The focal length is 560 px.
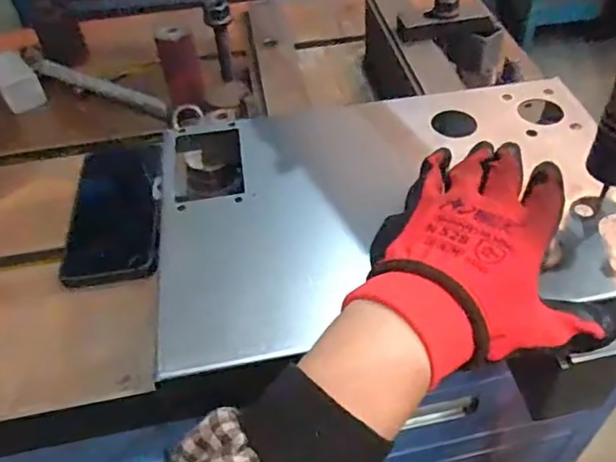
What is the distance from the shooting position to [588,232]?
321 mm

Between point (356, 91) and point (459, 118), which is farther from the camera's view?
point (356, 91)

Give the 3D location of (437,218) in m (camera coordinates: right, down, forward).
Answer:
(0.066, -0.006, 0.283)

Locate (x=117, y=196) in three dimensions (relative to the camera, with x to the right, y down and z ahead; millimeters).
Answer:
(-180, -32, 545)

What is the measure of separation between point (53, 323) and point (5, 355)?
3.9 centimetres

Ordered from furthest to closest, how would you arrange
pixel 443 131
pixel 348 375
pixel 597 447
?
pixel 597 447, pixel 443 131, pixel 348 375

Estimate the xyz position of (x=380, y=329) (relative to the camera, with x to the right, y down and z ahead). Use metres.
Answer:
(0.031, 0.042, 0.237)

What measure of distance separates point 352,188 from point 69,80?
46.8cm

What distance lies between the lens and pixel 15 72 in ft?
2.188

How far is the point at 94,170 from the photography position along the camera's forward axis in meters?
0.563

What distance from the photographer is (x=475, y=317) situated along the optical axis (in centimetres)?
23.9

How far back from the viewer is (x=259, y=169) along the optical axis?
0.378 m

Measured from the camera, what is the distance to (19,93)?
66.2 cm

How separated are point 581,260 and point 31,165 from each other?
1.799ft

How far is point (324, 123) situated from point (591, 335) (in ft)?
0.748

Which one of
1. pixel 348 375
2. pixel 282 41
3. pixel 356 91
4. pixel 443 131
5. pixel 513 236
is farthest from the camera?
pixel 356 91

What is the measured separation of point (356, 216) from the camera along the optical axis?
338 mm

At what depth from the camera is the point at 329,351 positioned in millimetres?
241

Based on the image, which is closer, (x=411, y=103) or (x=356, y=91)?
(x=411, y=103)

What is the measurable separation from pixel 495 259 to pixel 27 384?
35.3 cm

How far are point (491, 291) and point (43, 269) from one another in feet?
1.294

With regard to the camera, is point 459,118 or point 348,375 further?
point 459,118

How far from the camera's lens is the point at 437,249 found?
0.264m
